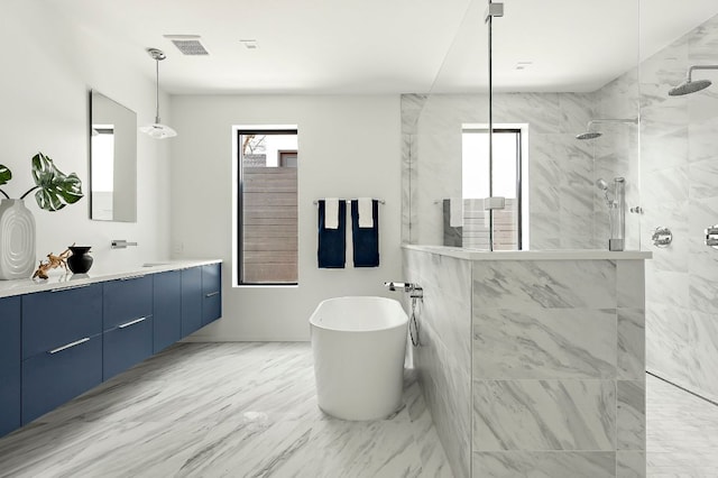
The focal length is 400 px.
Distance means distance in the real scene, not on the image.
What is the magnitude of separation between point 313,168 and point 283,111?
0.61m

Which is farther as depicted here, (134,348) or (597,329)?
(134,348)

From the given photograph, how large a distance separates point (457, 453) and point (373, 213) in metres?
2.38

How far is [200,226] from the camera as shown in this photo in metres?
3.82

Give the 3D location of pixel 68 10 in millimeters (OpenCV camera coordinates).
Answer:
(-1739, -1369, 2414)

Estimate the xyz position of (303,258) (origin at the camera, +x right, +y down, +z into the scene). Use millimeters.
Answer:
(-527, 186, 3818)

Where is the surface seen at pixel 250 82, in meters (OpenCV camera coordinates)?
(-0.94, -1.36, 3.51)

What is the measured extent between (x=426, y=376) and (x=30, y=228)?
7.31 ft

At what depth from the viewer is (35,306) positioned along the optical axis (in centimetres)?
156

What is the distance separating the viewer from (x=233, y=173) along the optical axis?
3.88 m

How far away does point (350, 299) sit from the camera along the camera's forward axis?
10.7 ft

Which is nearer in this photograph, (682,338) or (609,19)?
(609,19)

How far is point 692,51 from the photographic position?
216cm

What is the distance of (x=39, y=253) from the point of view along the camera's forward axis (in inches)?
87.6

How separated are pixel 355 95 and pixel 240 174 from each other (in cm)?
136

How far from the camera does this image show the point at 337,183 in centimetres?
381

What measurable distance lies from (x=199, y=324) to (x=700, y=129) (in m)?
3.62

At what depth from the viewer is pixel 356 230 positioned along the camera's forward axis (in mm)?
3707

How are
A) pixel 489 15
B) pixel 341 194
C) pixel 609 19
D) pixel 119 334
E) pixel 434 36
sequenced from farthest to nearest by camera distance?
pixel 341 194
pixel 434 36
pixel 119 334
pixel 489 15
pixel 609 19

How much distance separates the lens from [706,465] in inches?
67.8

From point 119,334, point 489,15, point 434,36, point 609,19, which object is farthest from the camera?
point 434,36

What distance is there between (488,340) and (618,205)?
2.02 feet

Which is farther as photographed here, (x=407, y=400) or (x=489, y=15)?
(x=407, y=400)
